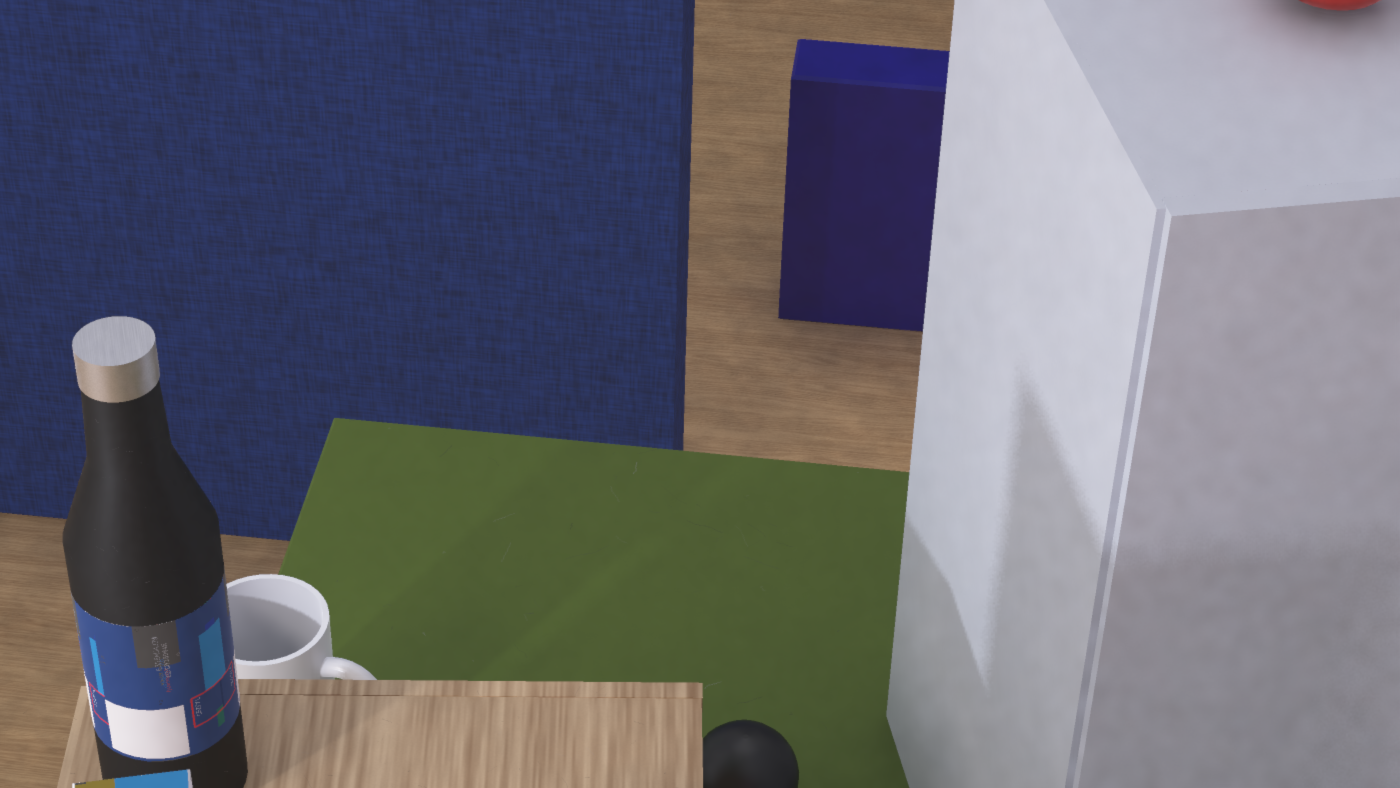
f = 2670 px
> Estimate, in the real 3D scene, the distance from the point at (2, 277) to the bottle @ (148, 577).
180.3 centimetres
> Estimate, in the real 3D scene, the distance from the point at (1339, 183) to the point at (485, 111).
166.7 centimetres
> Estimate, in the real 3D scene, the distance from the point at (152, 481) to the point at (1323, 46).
47.3 centimetres
